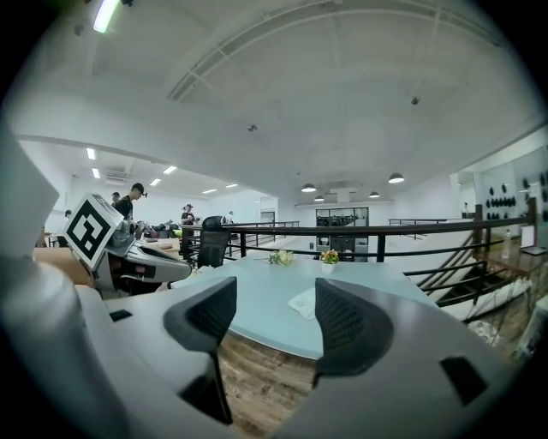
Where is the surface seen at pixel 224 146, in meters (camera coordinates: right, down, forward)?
(-1.221, -1.741, 2.813)

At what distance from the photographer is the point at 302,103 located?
219.4 cm

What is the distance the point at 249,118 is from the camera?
257.6 centimetres

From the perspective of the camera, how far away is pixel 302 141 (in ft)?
11.080

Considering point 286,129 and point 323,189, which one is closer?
point 286,129

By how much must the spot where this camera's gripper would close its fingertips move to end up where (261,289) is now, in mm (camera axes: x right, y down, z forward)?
(-56, 289, 461)

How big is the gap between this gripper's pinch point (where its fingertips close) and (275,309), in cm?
42.0

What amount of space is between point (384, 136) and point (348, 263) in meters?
4.062

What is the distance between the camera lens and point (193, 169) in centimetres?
246.2

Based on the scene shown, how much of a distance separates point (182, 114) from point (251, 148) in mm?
1977

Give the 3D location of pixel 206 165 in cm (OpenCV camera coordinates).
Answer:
(-157.8, -121.7, 268.4)

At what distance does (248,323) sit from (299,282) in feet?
1.165

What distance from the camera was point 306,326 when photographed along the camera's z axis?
12.58 inches

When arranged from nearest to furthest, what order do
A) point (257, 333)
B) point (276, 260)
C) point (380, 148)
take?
1. point (257, 333)
2. point (276, 260)
3. point (380, 148)

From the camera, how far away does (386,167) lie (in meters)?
3.917

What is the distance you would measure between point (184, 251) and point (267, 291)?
233.4cm

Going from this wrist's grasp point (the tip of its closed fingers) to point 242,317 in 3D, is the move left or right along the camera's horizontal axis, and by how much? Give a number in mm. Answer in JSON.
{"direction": "left", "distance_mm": 101}

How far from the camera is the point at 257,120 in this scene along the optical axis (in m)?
2.642

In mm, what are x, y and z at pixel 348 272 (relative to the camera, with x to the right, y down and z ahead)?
(449, 336, 697)

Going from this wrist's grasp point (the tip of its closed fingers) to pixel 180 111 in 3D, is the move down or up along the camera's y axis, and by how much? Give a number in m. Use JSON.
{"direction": "up", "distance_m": 2.040}

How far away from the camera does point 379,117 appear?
83.26 inches

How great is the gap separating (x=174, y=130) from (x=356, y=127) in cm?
415.6

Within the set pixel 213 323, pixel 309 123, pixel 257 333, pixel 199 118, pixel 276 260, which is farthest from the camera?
pixel 309 123

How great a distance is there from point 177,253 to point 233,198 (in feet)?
16.812

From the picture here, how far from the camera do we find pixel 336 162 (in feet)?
14.133

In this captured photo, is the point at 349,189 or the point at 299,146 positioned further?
the point at 349,189
